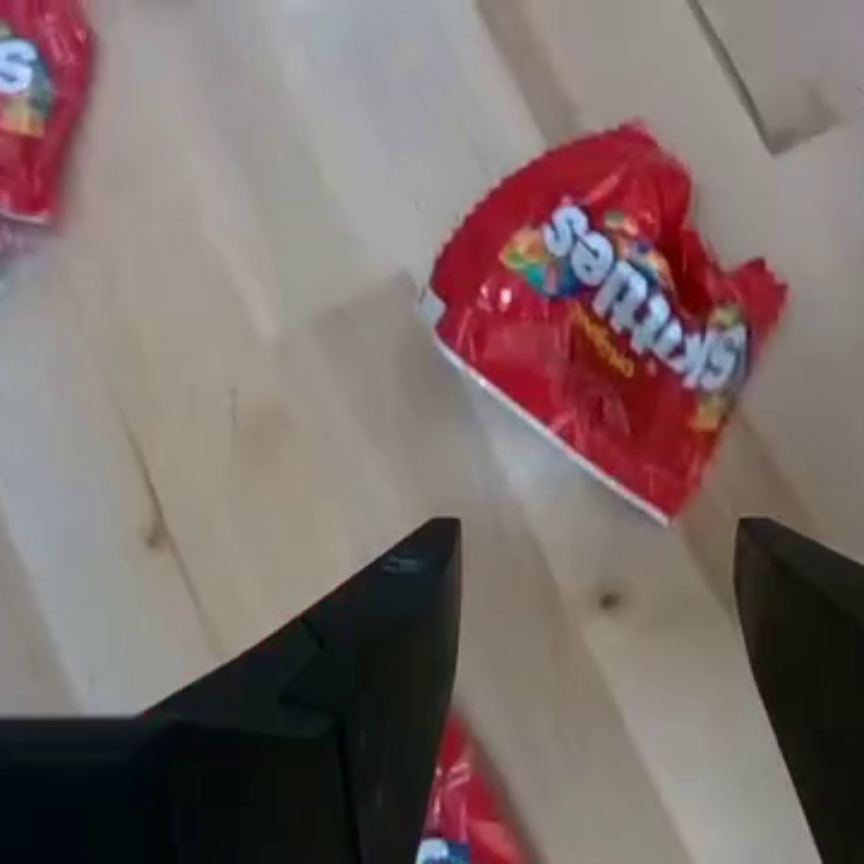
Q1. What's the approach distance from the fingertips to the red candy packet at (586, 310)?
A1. 67 mm ahead.

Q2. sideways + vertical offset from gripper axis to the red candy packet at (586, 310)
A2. It's 2 mm left and 20 mm up in the gripper's frame.

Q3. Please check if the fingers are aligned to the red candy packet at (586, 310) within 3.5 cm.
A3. yes

